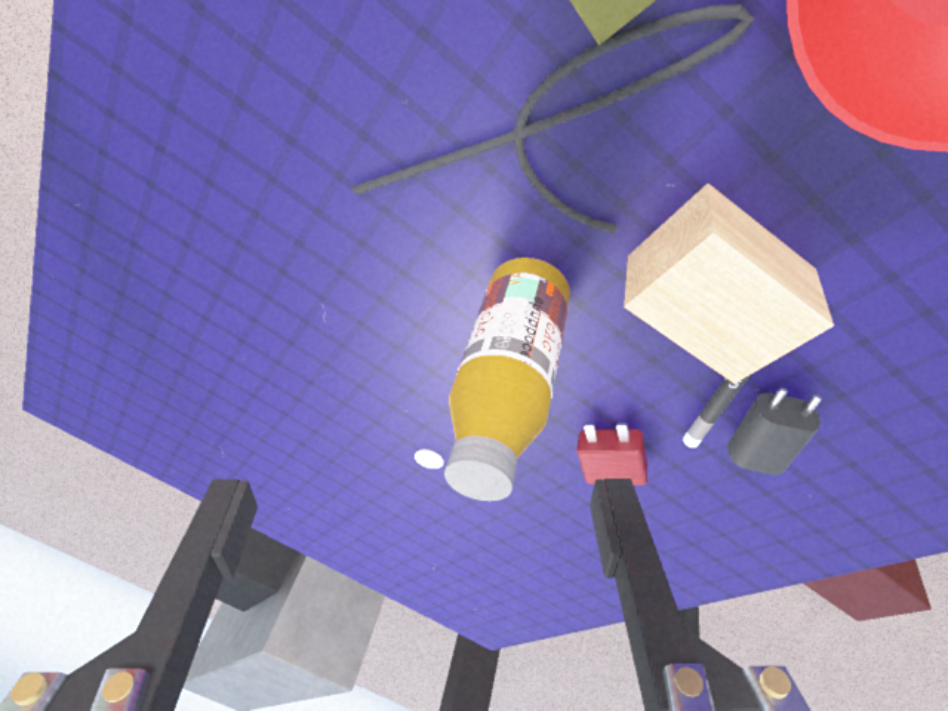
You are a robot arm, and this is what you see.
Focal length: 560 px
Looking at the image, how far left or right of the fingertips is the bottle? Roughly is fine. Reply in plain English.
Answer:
Roughly 1 inch to the right.
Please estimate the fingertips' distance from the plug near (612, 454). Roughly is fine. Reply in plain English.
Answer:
Looks like 11 inches.
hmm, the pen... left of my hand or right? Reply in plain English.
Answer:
Right.
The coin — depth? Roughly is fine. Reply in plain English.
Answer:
19 inches, roughly.
